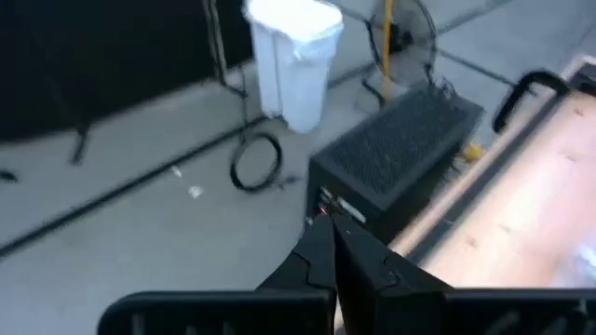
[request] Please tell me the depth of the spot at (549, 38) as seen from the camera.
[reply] Roughly 272.6 centimeters.
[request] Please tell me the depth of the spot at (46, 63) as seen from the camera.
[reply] Roughly 147.9 centimeters.
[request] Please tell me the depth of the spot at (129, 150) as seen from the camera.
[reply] Roughly 161.9 centimeters.
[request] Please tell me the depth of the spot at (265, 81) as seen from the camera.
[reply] Roughly 167.3 centimeters.
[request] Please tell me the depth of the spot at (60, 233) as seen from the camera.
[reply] Roughly 125.8 centimeters.
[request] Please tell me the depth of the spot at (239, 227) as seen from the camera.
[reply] Roughly 132.1 centimeters.
